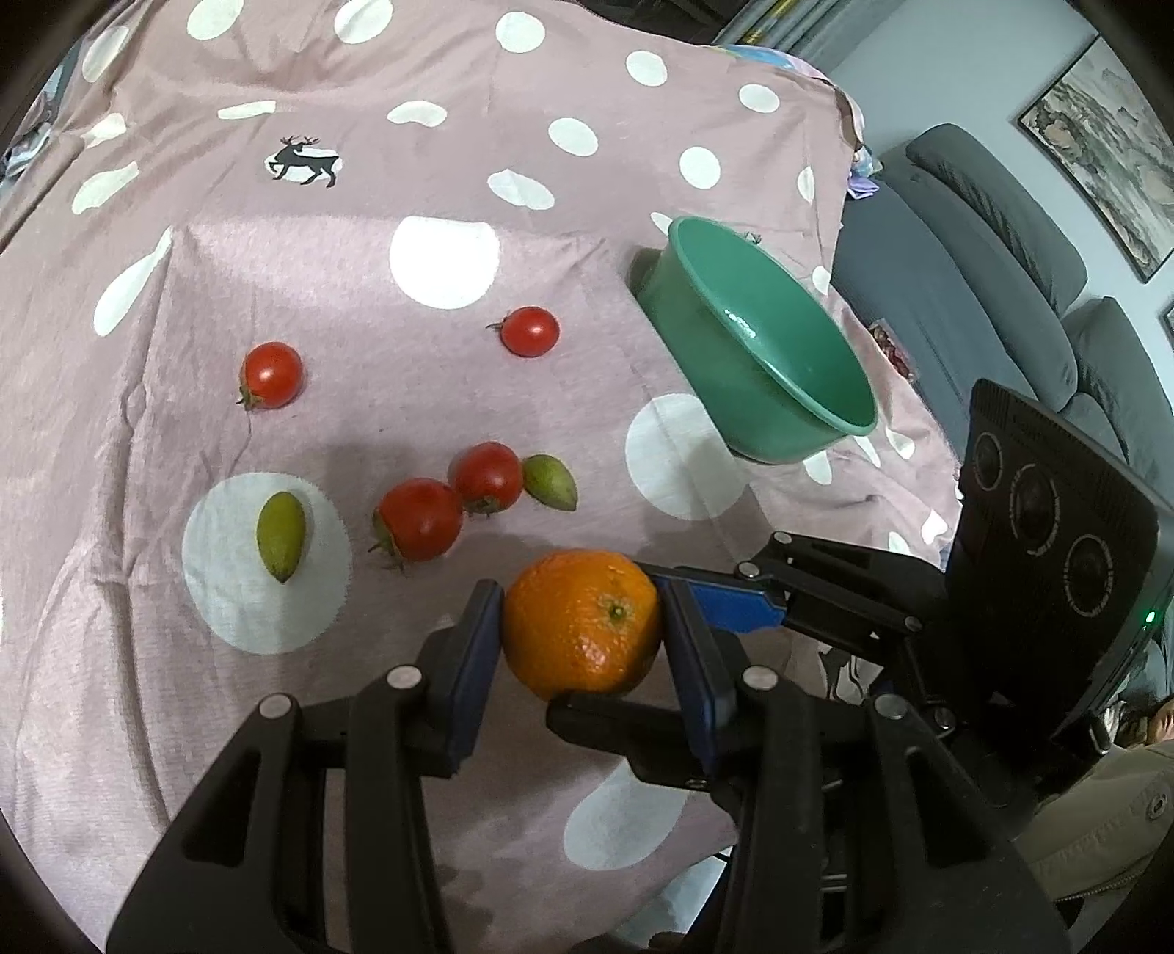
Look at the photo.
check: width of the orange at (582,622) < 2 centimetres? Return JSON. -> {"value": false}
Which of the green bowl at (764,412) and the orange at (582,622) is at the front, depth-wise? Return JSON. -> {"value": "orange"}
